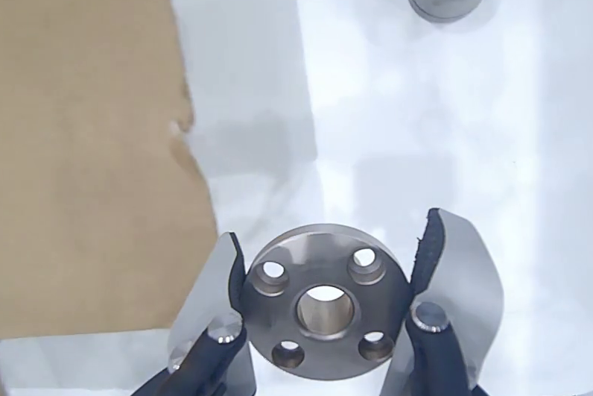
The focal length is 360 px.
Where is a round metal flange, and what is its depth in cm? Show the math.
Pixel: (296, 283)
Edge pixels: (298, 375), (349, 227)
Size in the image = sqrt((349 - 298)**2 + (375 - 227)**2) = 157 px
Real size ~ 5.0 cm
Distance from the camera = focal length * real size / size in the image = 360 * 5.0 / 157 = 11.5 cm
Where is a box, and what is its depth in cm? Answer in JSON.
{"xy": [21, 94], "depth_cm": 12.3}
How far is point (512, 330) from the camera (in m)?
0.276
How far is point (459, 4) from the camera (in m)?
0.198
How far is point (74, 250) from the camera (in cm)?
14.5
